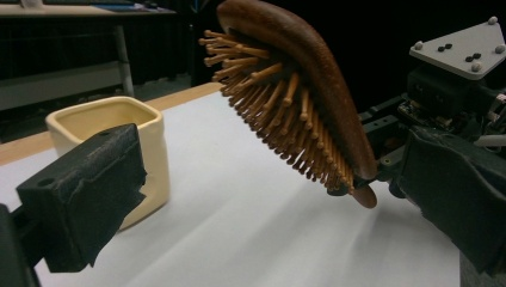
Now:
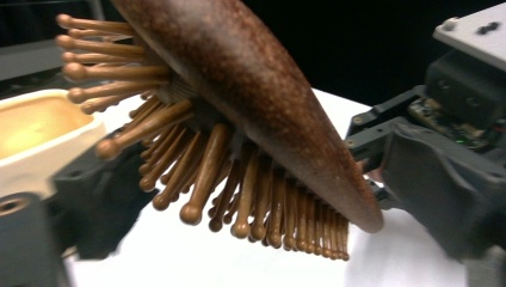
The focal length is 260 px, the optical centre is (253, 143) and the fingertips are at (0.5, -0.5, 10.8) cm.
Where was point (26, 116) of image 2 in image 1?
[100, 116]
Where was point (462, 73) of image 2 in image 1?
[433, 79]
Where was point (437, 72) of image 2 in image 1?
[414, 79]
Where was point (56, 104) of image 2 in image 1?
[121, 108]
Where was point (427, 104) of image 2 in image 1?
[411, 105]
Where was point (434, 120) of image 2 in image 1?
[416, 115]
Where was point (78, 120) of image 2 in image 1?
[136, 120]
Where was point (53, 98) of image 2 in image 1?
[120, 103]
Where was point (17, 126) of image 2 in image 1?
[92, 123]
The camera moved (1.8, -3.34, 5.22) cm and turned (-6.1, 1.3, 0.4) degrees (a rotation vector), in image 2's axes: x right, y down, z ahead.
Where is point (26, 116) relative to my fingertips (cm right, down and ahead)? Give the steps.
Same point in image 1: (100, 116)
Lens distortion: small
Without the rotation = (100, 116) rotated by (6.1, -1.3, -0.4) degrees = (89, 88)
Parallax in x = 89 - 26 = 63 px
Pixels from centre = 89 - 253 = -164 px
Depth = (focal length * move right - pixels from centre * move ahead) / parallax = (260 * 1.8 - (-164) * 5.22) / 63 = (468 - (-856.08)) / 63 = 1324.08 / 63 = 21.0 cm
Right of the camera ≈ -18.5 cm
Down from the camera ≈ -2.2 cm
Offset = (right, down, depth) - fingertips = (-18.5, -2.2, 21.0) - (0.5, -0.5, 10.8) = (-19.0, -1.7, 10.2) cm
Is that point where the fingertips would close? no
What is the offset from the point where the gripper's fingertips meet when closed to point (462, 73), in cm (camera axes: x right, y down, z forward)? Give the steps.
Same point in image 1: (433, 79)
Lens distortion: small
Without the rotation = (433, 79) rotated by (6.1, -1.3, -0.4) degrees = (430, 49)
Parallax in x = 430 - 462 = -32 px
Pixels from centre = 430 - 253 = 177 px
Depth = (focal length * move right - pixels from centre * move ahead) / parallax = (260 * 1.8 - 177 * 5.22) / (-32) = (468 - 923.94) / (-32) = -455.94 / (-32) = 14.2 cm
Right of the camera ≈ 11.6 cm
Down from the camera ≈ -3.9 cm
Offset = (right, down, depth) - fingertips = (11.6, -3.9, 14.2) - (0.5, -0.5, 10.8) = (11.1, -3.4, 3.4) cm
Is that point where the fingertips would close? no
